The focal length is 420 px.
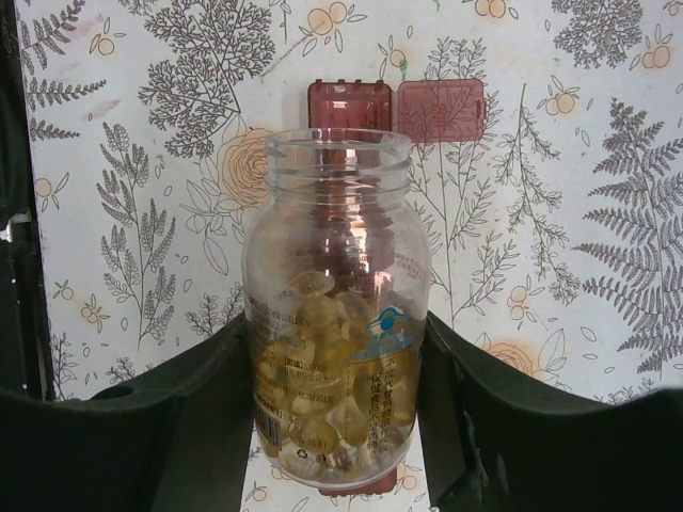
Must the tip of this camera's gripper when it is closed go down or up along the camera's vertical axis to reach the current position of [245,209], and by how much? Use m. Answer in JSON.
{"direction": "up", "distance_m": 0.045}

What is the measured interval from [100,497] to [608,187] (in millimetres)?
260

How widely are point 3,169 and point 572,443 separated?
250 mm

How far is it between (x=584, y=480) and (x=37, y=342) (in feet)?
0.791

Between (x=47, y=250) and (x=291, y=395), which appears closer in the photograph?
(x=291, y=395)

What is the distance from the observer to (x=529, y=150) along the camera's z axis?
0.728 ft

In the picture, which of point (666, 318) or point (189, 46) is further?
point (666, 318)

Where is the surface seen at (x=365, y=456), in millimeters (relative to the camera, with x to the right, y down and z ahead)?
(6, 52, 112)

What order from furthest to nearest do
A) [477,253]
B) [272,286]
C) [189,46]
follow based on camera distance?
[477,253], [189,46], [272,286]

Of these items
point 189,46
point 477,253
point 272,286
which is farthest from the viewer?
point 477,253

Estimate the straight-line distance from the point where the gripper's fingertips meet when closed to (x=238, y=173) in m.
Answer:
0.099

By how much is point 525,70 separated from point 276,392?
0.676ft

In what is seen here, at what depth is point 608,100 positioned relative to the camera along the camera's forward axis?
224 mm

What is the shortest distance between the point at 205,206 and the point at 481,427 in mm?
174

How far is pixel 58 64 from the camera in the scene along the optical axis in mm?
193

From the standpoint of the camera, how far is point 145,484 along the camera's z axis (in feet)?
0.205

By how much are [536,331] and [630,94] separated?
138 millimetres

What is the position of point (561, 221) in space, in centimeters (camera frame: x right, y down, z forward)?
(12.0, -2.2, 22.8)

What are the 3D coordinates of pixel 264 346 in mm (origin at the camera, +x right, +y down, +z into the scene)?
(-20, 22, 107)

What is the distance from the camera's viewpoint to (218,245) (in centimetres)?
21.0

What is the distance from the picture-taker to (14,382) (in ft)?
0.682

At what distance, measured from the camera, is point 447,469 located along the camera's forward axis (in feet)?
0.305

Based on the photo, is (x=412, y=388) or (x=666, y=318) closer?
(x=412, y=388)

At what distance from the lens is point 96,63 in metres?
0.195

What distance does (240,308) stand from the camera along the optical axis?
0.214 metres

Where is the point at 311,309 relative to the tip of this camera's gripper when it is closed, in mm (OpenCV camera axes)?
(-6, -8, -51)

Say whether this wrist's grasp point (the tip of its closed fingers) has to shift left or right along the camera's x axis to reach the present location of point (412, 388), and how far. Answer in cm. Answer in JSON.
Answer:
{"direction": "right", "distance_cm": 2.1}
